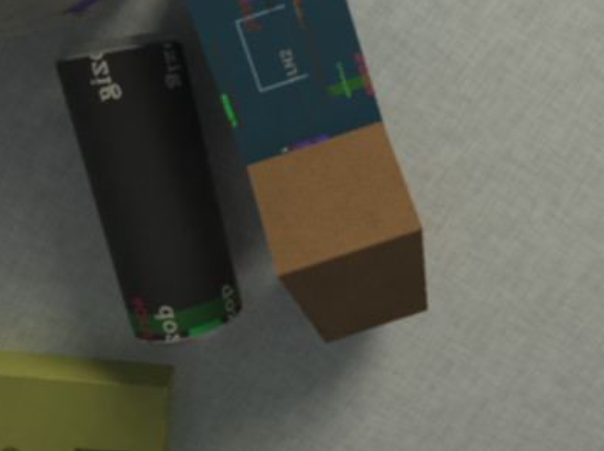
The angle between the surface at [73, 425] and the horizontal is 0 deg.
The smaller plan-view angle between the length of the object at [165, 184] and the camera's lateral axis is 79 deg.
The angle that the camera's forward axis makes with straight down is 14 deg.
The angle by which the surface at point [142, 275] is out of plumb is 70 deg.
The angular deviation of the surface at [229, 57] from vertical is 90 deg.
